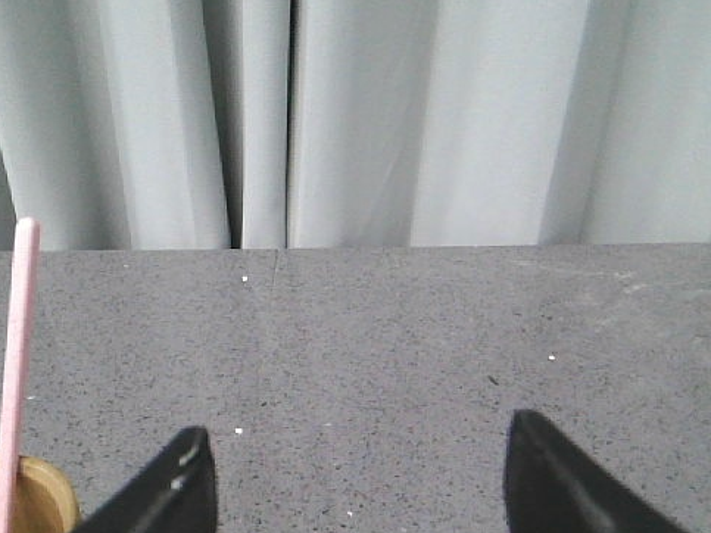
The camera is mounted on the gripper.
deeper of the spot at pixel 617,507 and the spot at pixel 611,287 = spot at pixel 611,287
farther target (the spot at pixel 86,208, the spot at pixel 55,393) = spot at pixel 86,208
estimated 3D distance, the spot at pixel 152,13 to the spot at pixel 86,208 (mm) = 203
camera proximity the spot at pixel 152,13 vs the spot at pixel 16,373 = spot at pixel 16,373
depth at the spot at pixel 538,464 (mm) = 96
